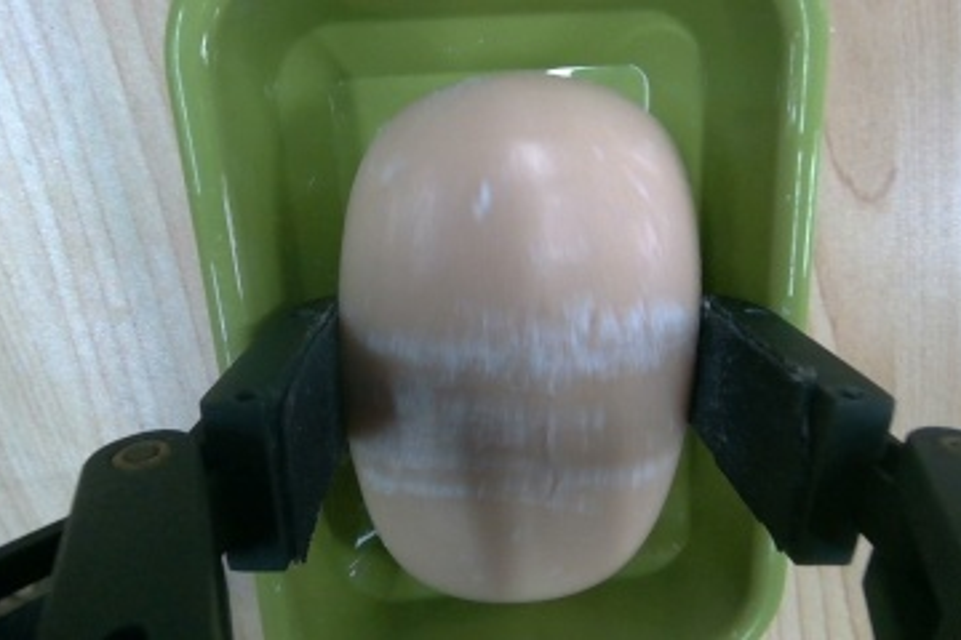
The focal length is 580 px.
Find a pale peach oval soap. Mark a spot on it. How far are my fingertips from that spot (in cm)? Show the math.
Where the fingertips would meet: pixel (533, 353), depth: about 11.2 cm
Pale peach oval soap: pixel (521, 265), depth: about 7.0 cm
Forward = object depth - fingertip depth = 7.0 - 11.2 = -4.2 cm
Right of the fingertips: about -0.5 cm
Down from the fingertips: about -1.3 cm
Straight-line distance = sqrt(forward^2 + right^2 + down^2) = sqrt((-4.2)^2 + (-0.5)^2 + (-1.3)^2) = 4.4 cm
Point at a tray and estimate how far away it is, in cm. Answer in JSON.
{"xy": [294, 73], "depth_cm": 10.3}
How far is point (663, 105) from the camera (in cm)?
10.6
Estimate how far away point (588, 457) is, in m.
0.076
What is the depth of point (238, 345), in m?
0.090
